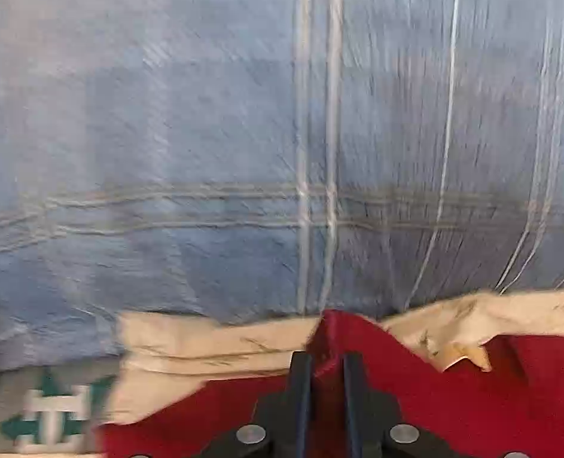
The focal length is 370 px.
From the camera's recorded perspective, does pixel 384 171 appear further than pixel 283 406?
Yes

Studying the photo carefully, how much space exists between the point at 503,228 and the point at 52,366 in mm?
334

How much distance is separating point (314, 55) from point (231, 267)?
0.418 feet

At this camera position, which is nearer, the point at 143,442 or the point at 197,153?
the point at 143,442

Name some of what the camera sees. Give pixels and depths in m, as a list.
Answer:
- pillow (319,103): 0.180 m

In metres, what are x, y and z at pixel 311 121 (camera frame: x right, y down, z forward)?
(0.014, -0.055, 0.183)

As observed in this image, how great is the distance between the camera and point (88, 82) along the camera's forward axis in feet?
0.540

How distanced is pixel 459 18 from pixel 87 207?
232mm

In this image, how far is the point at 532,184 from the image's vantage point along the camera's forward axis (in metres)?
0.208

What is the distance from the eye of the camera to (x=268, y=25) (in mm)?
164

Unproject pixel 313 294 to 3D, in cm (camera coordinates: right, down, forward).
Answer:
(2.0, 4.2, 23.7)

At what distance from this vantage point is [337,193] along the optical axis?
0.199 metres

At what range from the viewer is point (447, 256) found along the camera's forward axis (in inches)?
9.05

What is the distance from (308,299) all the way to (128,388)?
13.0cm

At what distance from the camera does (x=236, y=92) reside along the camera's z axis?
17.5 cm

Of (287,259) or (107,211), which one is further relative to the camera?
(287,259)

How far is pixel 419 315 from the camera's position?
225mm

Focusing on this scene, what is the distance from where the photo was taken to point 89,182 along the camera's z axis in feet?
0.589
